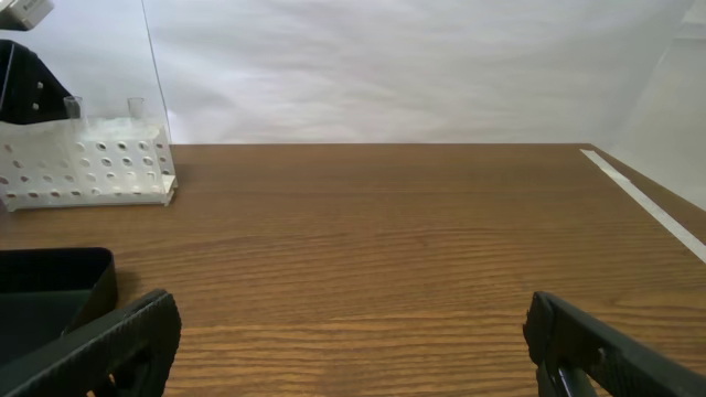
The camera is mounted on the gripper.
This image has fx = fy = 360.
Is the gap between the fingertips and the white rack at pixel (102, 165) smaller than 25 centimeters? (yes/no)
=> no
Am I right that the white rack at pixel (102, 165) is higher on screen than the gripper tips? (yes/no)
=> yes
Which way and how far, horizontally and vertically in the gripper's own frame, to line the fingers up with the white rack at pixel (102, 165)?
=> left 28.8 centimeters and down 8.3 centimeters
